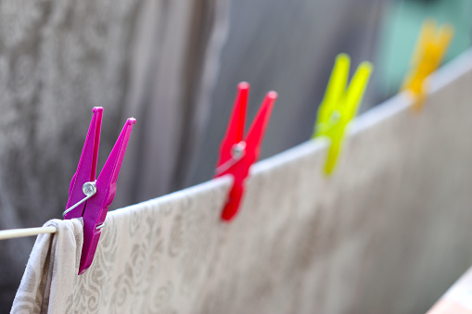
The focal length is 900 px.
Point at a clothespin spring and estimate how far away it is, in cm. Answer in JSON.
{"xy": [88, 194], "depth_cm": 37.8}
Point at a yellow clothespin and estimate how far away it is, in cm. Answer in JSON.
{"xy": [340, 105], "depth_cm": 56.3}
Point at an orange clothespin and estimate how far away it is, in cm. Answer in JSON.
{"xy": [427, 59], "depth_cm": 70.8}
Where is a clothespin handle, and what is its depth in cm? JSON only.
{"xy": [103, 197], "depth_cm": 37.7}
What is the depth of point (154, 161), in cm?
62.9
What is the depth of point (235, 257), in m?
0.510
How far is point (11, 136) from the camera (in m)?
0.505
